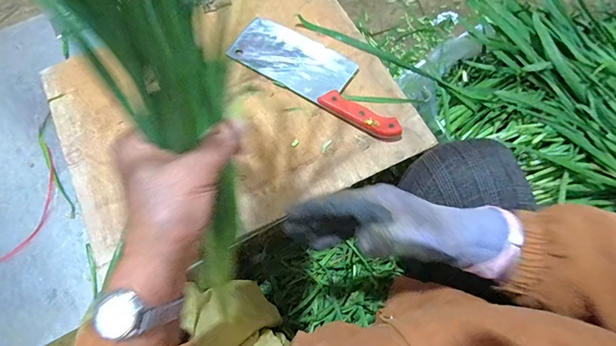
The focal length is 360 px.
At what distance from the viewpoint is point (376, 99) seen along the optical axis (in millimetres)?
554

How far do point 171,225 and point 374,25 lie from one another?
100.1 cm

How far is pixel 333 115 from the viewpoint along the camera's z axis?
1.779 feet

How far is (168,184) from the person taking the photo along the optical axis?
8.67 inches

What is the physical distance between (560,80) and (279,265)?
495 mm

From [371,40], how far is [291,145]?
641 millimetres

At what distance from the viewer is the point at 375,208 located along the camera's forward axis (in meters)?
0.32

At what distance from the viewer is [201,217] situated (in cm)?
22.6

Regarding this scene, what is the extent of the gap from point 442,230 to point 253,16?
1.587ft

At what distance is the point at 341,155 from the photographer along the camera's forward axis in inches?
20.71

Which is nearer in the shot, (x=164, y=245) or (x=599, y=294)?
(x=164, y=245)

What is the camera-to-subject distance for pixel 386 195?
31.9 centimetres

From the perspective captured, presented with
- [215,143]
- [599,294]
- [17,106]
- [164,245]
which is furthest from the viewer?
[17,106]

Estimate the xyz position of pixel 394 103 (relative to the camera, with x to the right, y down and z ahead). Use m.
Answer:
(0.125, -0.102, 0.555)

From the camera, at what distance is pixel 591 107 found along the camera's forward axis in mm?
515

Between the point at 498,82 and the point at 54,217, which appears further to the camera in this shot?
the point at 498,82

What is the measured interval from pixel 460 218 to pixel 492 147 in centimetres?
13.9

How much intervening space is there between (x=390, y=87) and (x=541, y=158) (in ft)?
0.72

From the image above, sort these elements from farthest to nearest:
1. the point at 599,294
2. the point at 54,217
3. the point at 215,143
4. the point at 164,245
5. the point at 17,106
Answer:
the point at 17,106 > the point at 54,217 > the point at 599,294 > the point at 215,143 > the point at 164,245

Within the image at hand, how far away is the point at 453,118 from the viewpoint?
591 mm

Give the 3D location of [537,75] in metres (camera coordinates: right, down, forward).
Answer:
(0.319, -0.135, 0.550)

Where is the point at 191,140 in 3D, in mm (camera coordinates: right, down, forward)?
(-80, -22, 241)
